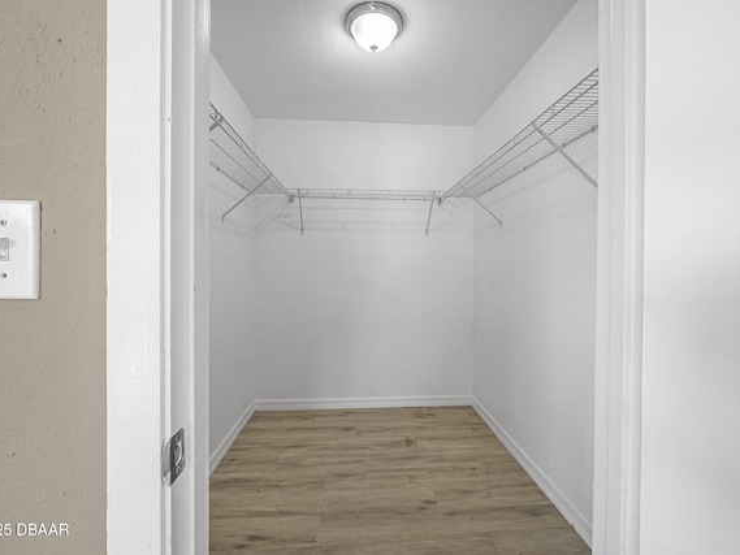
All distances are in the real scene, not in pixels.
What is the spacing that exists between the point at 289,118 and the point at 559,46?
190 centimetres

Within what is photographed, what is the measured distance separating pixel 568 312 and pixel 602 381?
1119 millimetres

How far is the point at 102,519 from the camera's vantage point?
1.35 feet

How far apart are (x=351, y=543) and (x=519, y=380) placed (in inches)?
50.3

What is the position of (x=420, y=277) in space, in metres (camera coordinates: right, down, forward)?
(0.44, 0.00, 2.69)

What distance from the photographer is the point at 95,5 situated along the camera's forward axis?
408 mm

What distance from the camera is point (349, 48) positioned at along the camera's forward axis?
1.74 m

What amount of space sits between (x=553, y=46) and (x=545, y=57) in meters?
0.07

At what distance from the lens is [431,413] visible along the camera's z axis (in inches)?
100

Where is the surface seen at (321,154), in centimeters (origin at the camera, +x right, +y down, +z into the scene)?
(-39, -101, 263)

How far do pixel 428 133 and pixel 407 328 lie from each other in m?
1.65

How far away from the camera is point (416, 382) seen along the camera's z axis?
2.68 meters

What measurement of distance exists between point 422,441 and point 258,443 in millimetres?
1100

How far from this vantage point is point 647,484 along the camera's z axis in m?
0.43

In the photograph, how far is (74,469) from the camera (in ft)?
1.34

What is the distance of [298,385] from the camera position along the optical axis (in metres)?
2.65

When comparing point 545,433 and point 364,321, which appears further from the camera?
point 364,321

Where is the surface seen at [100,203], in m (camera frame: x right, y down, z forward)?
(-0.34, -0.09, 0.41)

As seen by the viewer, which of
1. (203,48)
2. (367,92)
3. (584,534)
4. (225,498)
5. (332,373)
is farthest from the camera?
(332,373)

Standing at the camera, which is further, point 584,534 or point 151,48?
point 584,534

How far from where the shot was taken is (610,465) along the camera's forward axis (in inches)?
19.9

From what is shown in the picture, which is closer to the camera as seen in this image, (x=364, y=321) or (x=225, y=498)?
(x=225, y=498)

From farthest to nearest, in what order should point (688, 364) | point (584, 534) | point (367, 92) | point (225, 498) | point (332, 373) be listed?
point (332, 373)
point (367, 92)
point (225, 498)
point (584, 534)
point (688, 364)
